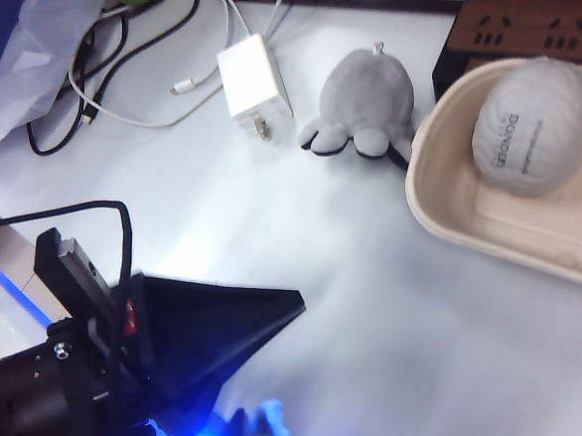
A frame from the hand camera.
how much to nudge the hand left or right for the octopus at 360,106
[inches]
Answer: right: 1.8
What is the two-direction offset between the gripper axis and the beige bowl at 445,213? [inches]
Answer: right: 4.0, then down: 2.1
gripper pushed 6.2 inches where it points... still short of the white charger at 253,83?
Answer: Yes.
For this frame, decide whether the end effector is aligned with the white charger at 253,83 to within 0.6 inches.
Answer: No.
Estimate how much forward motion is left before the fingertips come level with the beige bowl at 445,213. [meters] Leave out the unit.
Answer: 0.190
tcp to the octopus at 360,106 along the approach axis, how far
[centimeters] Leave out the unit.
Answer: 21.3
